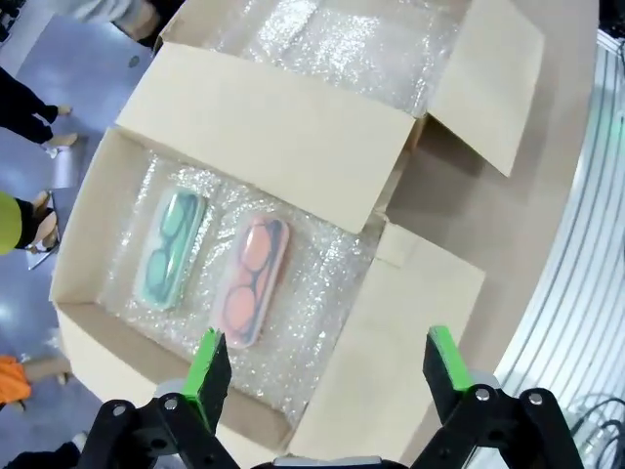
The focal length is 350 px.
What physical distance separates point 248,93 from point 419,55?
9.79 inches

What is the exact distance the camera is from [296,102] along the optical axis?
336 millimetres

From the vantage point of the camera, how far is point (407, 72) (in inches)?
16.72

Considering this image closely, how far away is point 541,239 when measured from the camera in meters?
0.374

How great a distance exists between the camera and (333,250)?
408mm

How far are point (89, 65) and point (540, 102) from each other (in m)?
2.342

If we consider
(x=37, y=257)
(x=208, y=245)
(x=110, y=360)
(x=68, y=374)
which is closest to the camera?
(x=110, y=360)

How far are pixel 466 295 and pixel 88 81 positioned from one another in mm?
2277

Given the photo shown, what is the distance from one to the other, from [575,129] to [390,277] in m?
0.359

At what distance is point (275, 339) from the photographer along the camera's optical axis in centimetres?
41.6

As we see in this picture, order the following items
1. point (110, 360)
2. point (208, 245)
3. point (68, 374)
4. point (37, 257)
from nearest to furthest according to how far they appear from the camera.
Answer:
point (110, 360)
point (208, 245)
point (68, 374)
point (37, 257)

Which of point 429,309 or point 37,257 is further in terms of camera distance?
point 37,257

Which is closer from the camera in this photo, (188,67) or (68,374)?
(188,67)

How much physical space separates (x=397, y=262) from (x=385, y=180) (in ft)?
0.245

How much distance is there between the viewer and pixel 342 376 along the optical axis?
304mm

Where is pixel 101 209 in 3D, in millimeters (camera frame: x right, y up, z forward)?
(-295, 43, 433)

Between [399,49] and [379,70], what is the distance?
0.049m

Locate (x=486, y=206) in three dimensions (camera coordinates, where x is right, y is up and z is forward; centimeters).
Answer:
(21.2, 4.0, 39.3)

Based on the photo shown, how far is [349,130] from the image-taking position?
0.322 m

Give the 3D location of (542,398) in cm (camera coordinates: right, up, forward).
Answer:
(7.2, -4.9, 8.6)

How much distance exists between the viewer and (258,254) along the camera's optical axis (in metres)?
0.434

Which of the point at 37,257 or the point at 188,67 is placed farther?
the point at 37,257

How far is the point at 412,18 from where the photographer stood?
1.427 feet
